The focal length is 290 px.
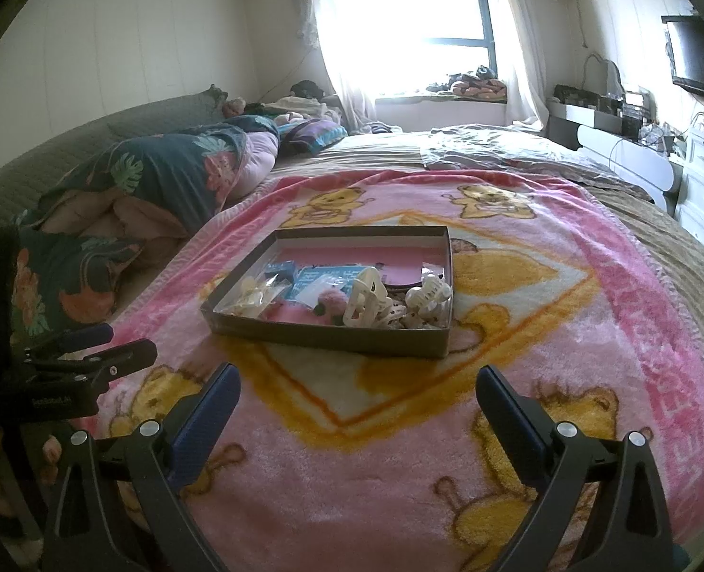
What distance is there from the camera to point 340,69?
2.19 m

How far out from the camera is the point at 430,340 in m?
0.26

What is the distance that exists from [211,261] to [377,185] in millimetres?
453

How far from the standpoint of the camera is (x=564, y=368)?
225mm

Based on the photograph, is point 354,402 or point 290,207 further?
point 290,207

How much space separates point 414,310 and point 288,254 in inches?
11.34

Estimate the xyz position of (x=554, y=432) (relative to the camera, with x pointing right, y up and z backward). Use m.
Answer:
(0.059, -0.043, -0.062)

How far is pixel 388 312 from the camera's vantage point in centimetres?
28.1

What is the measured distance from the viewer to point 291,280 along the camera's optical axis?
0.41 m

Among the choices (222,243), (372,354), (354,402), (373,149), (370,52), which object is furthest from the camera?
(370,52)

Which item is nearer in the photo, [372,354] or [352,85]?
[372,354]

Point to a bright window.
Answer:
(408, 21)

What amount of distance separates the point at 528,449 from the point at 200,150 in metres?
0.80

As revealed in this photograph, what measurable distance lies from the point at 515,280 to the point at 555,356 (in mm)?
136

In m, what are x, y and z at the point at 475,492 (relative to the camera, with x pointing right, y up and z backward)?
(0.090, -0.151, -0.160)

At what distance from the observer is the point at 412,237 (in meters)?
0.45

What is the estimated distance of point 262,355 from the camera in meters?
0.31

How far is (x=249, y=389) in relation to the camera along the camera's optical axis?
27.2cm
